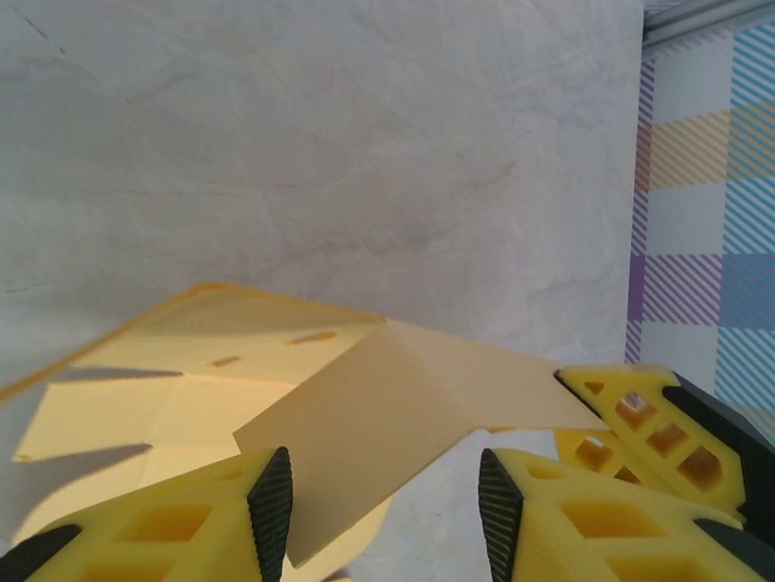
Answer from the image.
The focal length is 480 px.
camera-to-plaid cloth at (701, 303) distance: 58 centimetres
